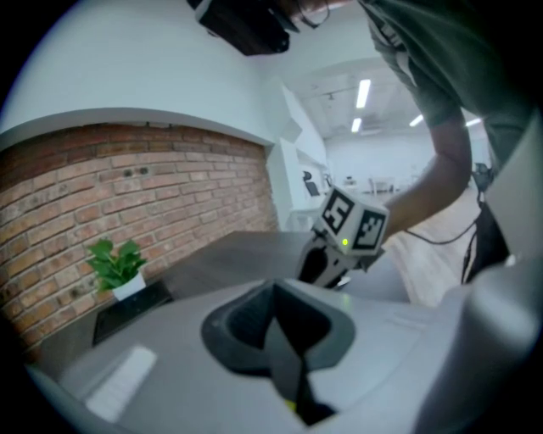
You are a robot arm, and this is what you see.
depth from camera for the spot at pixel x=307, y=219
A. 1999 millimeters B. 1325 millimeters
B.
I want to know how far the spot at pixel x=381, y=147 is from the spot at pixel x=375, y=183.
A. 1603 millimeters B. 1044 millimeters
A.
Depth comparison between the spot at pixel x=381, y=147 and the spot at pixel x=181, y=128: which is farther?
A. the spot at pixel x=381, y=147 B. the spot at pixel x=181, y=128
A.
Please tell me the depth of the spot at pixel x=375, y=183 as seen from the camera.
A. 4380 millimeters B. 3035 millimeters C. 9119 millimeters D. 6320 millimeters
A.
What distance is the spot at pixel x=349, y=222 from the camera at?
A. 216 millimeters B. 133 millimeters
B.
What is the distance between the camera and the spot at pixel x=355, y=225?
A. 202 millimeters B. 47 millimeters C. 77 millimeters D. 125 millimeters
D.
Report the depth value at the spot at pixel x=347, y=292.
A. 353 millimeters B. 237 millimeters
B.
